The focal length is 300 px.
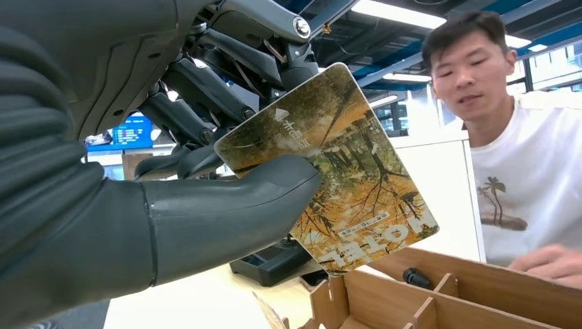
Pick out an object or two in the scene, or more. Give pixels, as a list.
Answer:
- card (343,185)

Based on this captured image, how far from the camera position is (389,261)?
0.26m

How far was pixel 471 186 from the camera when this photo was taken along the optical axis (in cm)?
47.7
